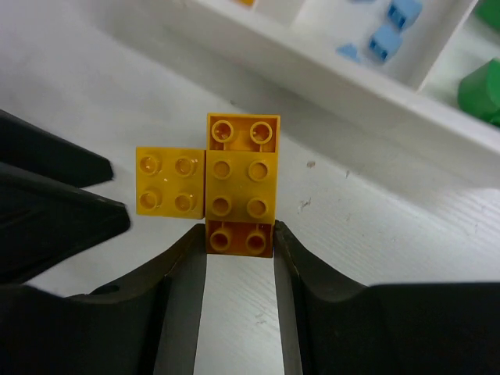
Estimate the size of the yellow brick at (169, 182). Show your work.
True size ≈ 3.0 cm
Edge pixels: (169, 216), (170, 147)
Size in the image = √((170 - 169)² + (216 - 147)²) = 69 px
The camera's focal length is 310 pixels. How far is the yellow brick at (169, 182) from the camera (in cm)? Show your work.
Distance from the camera = focal length × true size / size in the image = 310 × 3.0 / 69 = 13.5 cm
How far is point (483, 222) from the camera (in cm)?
18.8
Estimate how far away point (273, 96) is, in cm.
21.3
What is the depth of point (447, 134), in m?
0.116
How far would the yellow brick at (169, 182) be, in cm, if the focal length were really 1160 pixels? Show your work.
Distance from the camera = focal length × true size / size in the image = 1160 × 3.0 / 69 = 50.4 cm
